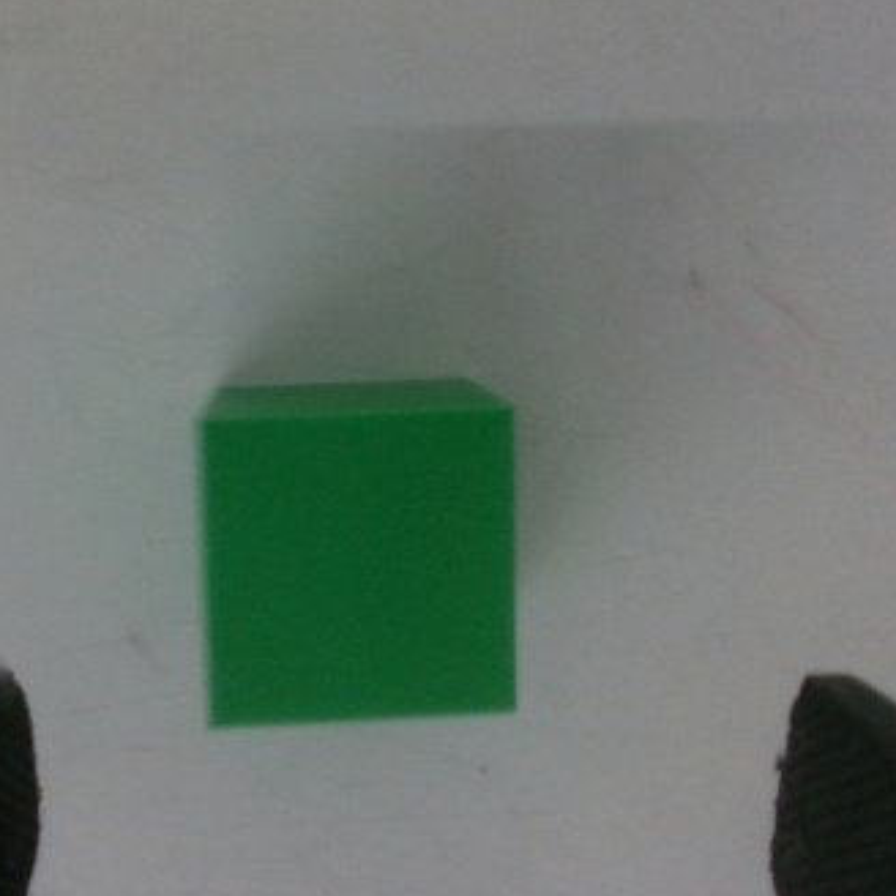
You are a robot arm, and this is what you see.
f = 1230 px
The gap between the jaw tips and the green cube is about 8.1 cm.
